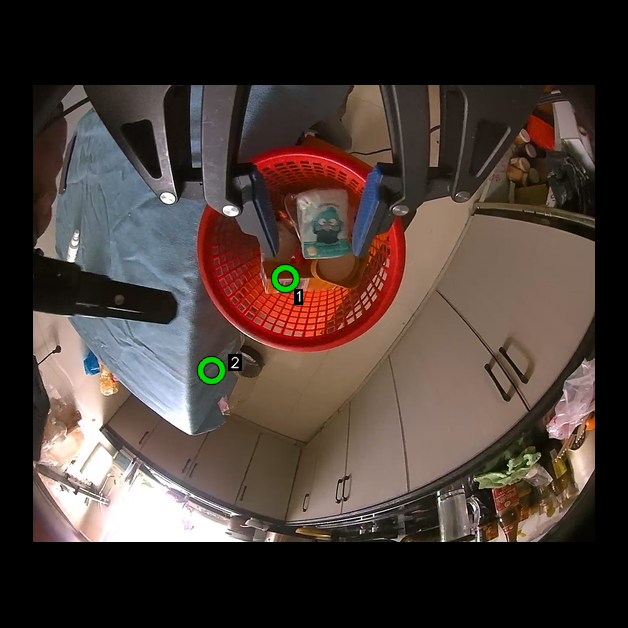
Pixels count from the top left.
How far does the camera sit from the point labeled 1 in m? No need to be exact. 0.27 m.
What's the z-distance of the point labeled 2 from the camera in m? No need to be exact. 0.39 m.
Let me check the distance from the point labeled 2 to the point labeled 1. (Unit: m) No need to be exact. 0.27 m.
